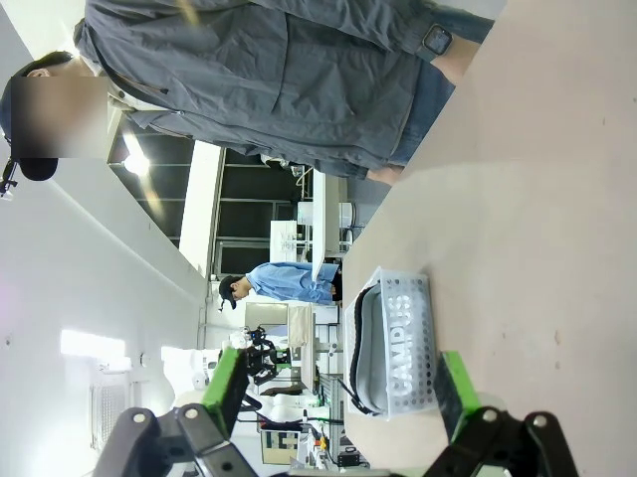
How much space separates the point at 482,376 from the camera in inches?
13.28

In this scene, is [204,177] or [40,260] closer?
[40,260]

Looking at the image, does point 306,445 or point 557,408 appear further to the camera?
point 306,445

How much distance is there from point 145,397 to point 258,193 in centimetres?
380.8

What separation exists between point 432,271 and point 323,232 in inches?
56.54

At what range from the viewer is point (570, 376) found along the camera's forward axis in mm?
208

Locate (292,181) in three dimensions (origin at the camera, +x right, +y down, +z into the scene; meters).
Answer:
(-0.460, -1.132, 5.979)

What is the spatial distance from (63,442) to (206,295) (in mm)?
3969

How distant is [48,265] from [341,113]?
228.8 cm

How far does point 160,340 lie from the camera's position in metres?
3.875

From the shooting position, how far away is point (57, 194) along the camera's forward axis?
1.966 metres

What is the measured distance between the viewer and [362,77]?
1.750ft

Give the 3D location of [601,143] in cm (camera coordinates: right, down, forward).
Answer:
(19.3, -7.2, 18.4)

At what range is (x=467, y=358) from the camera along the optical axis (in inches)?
14.72

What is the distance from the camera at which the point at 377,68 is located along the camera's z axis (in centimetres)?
52.9

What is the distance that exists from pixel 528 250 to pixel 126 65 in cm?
63.4

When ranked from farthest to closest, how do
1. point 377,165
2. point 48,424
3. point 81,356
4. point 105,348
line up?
1. point 105,348
2. point 81,356
3. point 48,424
4. point 377,165

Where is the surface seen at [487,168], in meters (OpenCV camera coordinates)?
(0.178, -0.085, 0.346)

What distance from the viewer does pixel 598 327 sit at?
188 millimetres

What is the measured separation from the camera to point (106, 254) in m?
2.701

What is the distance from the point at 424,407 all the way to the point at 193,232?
18.877 feet

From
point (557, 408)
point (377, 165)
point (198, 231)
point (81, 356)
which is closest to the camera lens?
point (557, 408)

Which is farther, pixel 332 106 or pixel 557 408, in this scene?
pixel 332 106
